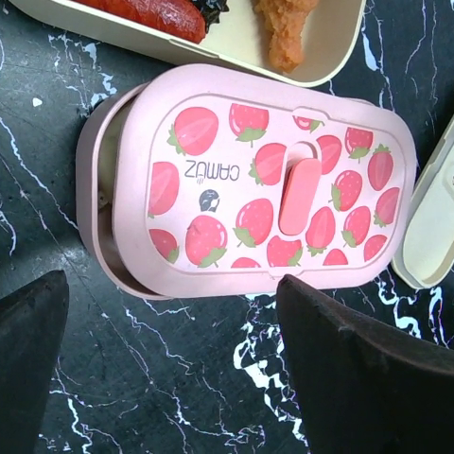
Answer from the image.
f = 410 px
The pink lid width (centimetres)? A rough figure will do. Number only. 10
